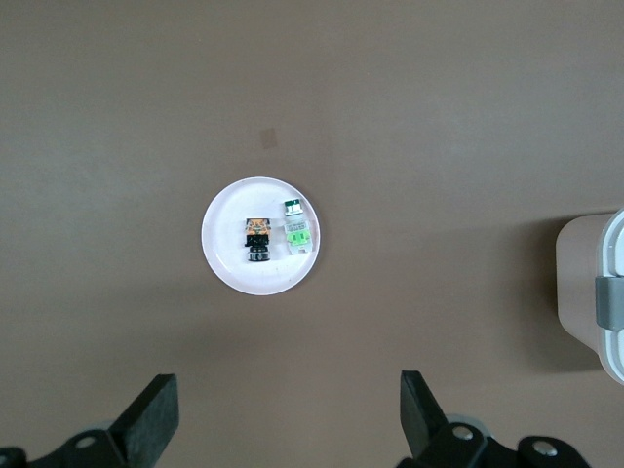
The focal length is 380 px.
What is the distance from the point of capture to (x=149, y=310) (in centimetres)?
62.0

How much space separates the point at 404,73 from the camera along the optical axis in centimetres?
58.0

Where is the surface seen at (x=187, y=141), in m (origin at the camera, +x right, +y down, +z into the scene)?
(-0.201, -0.152, 0.594)

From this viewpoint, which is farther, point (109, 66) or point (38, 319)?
point (38, 319)

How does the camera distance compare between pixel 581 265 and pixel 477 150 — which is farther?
pixel 477 150

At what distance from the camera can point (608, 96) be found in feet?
1.896

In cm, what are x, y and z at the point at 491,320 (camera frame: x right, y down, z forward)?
(28.9, 13.4, 61.4)

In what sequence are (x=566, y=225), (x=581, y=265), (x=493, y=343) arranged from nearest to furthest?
(x=581, y=265) < (x=566, y=225) < (x=493, y=343)

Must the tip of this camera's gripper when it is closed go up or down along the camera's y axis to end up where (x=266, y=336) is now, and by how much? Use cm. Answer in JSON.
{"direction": "down", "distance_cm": 10.0}

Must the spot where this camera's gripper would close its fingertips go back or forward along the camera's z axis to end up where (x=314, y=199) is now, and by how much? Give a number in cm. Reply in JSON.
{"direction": "forward", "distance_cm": 43.6}

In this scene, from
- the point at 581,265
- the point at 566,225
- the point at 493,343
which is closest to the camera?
the point at 581,265

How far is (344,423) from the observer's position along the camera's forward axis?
633 millimetres

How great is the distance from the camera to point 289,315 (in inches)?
24.31

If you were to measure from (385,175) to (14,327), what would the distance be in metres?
0.663

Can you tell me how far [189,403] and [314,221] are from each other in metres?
0.372

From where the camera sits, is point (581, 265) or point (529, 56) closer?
point (581, 265)

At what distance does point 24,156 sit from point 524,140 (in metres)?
0.792

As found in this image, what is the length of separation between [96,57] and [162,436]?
0.639 m

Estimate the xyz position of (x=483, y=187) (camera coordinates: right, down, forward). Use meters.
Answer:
(0.265, -0.080, 0.594)

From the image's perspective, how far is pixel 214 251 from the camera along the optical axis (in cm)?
60.1

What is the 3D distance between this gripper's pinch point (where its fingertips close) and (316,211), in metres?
0.450

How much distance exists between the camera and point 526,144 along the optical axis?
1.925 ft

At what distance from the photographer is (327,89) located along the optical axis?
1.915 ft

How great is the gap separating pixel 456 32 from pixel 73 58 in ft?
1.952

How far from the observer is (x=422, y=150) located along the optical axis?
1.936 feet

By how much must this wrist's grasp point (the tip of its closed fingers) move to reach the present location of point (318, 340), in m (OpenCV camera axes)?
(0.016, 0.106, 0.456)

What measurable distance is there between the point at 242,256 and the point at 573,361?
1.874 ft
